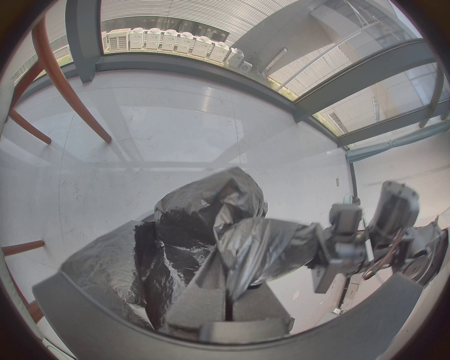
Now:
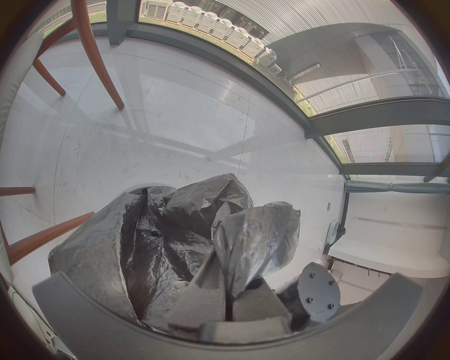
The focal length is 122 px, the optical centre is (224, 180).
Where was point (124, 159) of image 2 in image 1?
[125, 191]
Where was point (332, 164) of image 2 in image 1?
[328, 140]
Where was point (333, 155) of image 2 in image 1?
[326, 131]
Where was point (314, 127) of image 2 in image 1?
[301, 109]
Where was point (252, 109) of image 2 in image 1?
[237, 109]
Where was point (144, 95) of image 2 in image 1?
[128, 123]
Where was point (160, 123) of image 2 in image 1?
[152, 147]
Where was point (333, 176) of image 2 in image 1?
[332, 151]
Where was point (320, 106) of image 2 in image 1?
[299, 89]
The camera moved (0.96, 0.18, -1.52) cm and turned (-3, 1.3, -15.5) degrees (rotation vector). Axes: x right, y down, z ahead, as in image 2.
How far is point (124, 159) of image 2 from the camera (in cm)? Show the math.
Match in image 1: (125, 191)
Lens distortion: too large to triangulate
Depth by eye: about 36.7 cm
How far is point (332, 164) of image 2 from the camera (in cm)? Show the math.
Match in image 1: (328, 140)
Lens distortion: too large to triangulate
Depth by eye: about 134.0 cm
